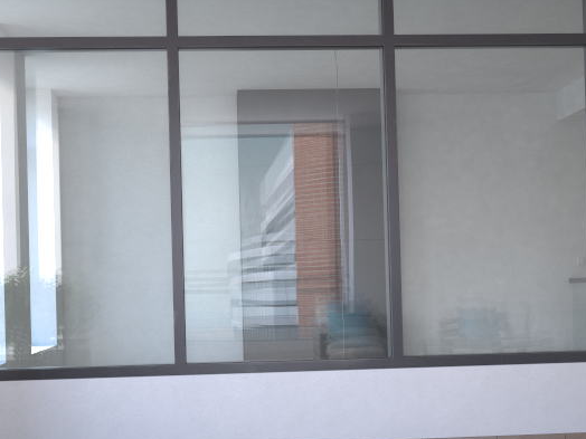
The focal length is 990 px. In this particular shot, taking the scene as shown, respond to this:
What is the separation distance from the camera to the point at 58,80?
5.61 m

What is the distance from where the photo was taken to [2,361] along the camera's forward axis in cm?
546

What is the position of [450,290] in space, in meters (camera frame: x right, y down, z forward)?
(0.90, 0.41, 5.70)

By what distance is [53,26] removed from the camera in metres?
5.64

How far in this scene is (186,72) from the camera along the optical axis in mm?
5674

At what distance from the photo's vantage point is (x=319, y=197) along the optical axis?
5681mm

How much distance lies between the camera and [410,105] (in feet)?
18.9

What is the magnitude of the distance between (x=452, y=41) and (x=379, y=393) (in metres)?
2.06

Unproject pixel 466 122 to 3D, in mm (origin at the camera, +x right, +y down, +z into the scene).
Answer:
(1004, -559, 5785)

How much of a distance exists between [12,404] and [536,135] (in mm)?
3339

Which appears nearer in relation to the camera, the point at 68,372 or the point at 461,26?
the point at 68,372

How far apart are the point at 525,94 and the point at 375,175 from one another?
3.29 ft

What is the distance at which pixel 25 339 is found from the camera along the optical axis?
5481 millimetres

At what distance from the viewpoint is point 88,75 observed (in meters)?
5.63

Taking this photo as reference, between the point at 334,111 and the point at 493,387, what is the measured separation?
1.82 meters

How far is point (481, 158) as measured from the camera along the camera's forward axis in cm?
577

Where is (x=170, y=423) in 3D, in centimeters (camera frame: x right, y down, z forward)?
(-68, 114, 544)

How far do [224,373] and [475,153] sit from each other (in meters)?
1.92

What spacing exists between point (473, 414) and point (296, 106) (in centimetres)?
202
